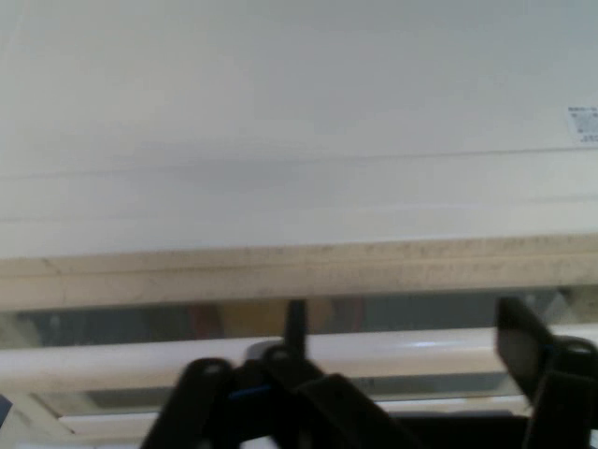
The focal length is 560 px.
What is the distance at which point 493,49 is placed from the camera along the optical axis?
365 millimetres

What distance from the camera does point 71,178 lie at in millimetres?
306

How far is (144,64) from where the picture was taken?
36.5cm

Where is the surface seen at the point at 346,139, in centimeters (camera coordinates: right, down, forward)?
(2.6, -4.8, 31.9)

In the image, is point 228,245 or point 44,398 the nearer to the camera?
point 228,245

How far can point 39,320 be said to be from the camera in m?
0.323

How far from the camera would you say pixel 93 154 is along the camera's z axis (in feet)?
1.038

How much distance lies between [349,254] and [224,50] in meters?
0.172

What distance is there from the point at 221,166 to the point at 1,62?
0.178m

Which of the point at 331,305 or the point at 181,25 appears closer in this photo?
the point at 331,305

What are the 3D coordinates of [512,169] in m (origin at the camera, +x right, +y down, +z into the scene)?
(0.113, -0.029, 0.303)

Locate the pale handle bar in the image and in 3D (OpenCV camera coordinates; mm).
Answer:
(121,364), at (-82, 65, 264)

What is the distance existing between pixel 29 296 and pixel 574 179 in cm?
29.1

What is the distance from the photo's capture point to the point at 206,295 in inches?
11.91

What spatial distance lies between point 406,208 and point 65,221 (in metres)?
0.173

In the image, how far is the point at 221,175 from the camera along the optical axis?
0.305 metres

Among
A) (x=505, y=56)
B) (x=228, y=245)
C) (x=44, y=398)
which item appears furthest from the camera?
(x=44, y=398)

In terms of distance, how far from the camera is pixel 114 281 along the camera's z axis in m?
0.291
